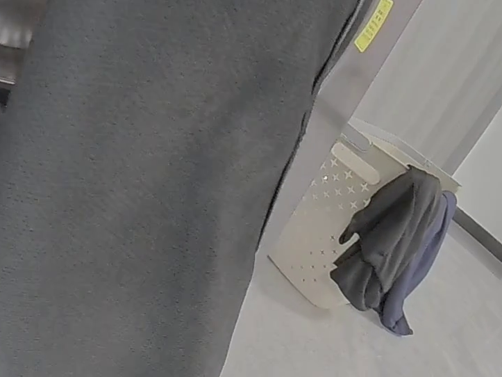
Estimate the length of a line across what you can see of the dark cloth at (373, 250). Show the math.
True size ≈ 24.8 cm
Edges: (344, 294), (428, 173)
Size in pixels = √((428 − 344)² + (294 − 173)²) = 147 px
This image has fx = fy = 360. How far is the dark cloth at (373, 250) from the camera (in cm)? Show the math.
Depth = focal length × true size / size in pixels = 360 × 24.8 / 147 = 60.7 cm
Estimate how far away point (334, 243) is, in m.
0.67
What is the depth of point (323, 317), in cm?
73.3
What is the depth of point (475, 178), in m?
2.12
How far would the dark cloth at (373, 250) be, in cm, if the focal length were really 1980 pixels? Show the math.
Depth = focal length × true size / size in pixels = 1980 × 24.8 / 147 = 334.0 cm
